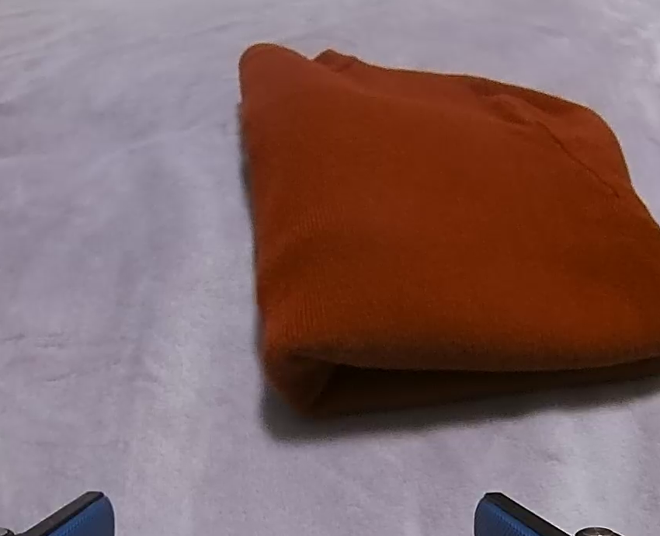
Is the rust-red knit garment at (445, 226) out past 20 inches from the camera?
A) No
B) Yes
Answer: A
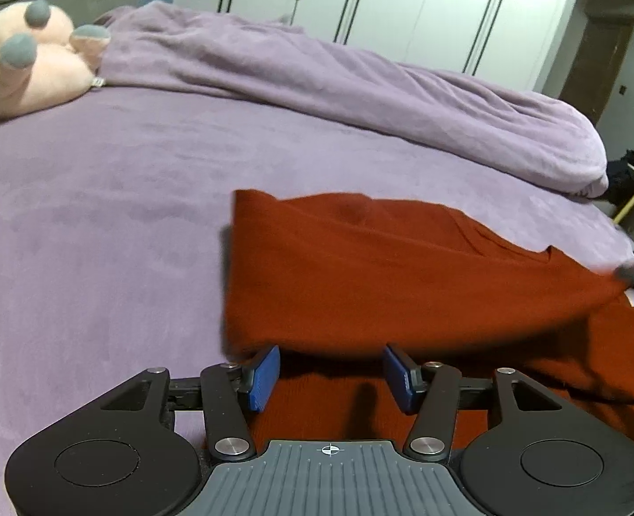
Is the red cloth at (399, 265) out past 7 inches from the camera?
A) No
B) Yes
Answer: B
